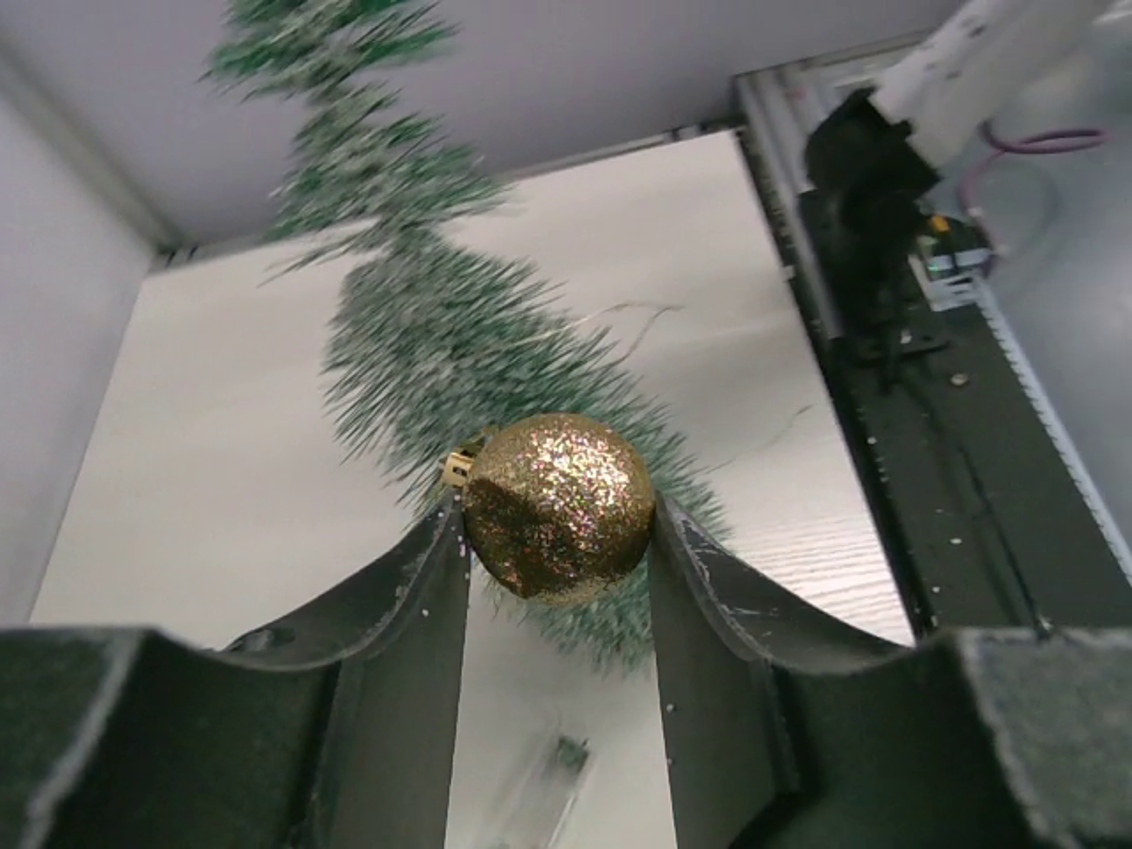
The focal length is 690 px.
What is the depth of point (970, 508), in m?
0.468
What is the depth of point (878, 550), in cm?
47.1
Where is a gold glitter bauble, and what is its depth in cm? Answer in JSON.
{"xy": [559, 503], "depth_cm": 12.7}
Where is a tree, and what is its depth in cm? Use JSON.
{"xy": [453, 344], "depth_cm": 24.3}
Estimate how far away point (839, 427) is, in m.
0.526
